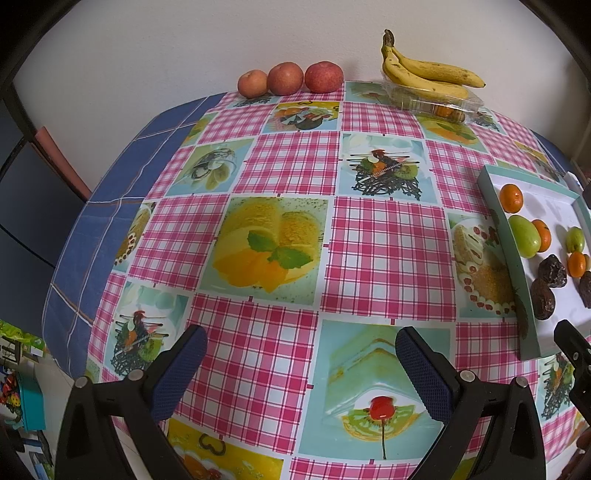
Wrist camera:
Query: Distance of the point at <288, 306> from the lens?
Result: 19.2 centimeters
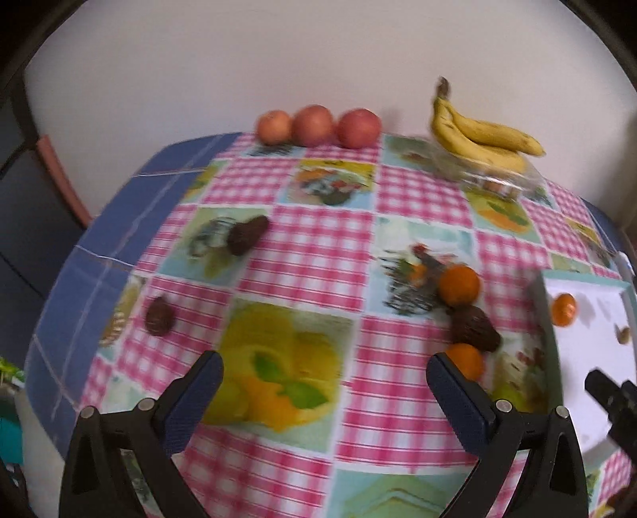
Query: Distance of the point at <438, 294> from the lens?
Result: 21.7 centimeters
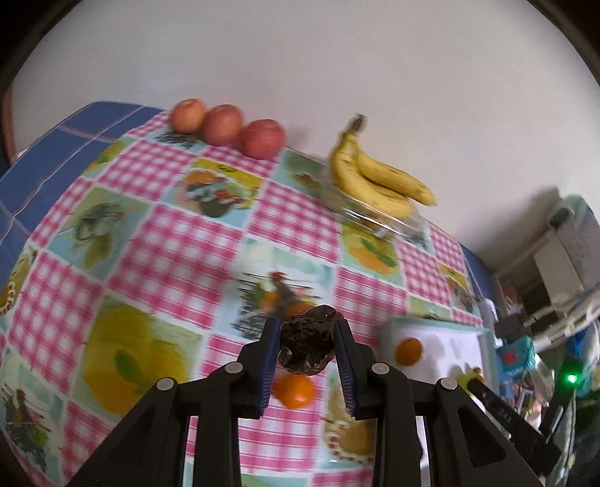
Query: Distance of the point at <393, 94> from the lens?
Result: 31.8 centimeters
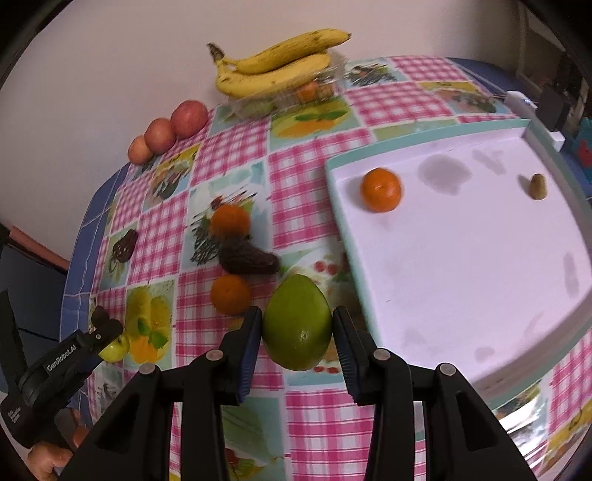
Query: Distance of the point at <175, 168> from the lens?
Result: 33.7 centimeters
